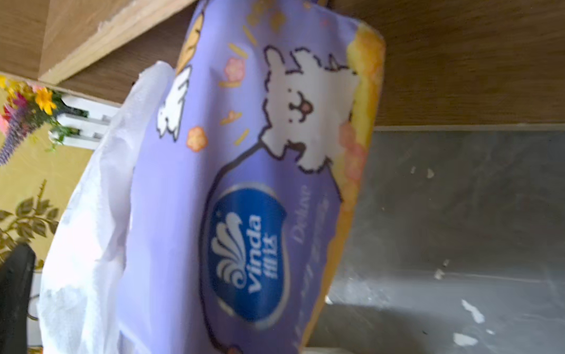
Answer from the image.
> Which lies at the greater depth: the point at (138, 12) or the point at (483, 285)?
That's the point at (483, 285).
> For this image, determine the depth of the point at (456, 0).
The camera is 195 millimeters from the point at (456, 0).
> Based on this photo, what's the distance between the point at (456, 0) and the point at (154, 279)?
196 millimeters or so.
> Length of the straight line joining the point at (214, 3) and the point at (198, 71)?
~16 millimeters
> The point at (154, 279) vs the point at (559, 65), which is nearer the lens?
Looks like the point at (154, 279).
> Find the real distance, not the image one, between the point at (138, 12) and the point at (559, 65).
164 millimeters or so.
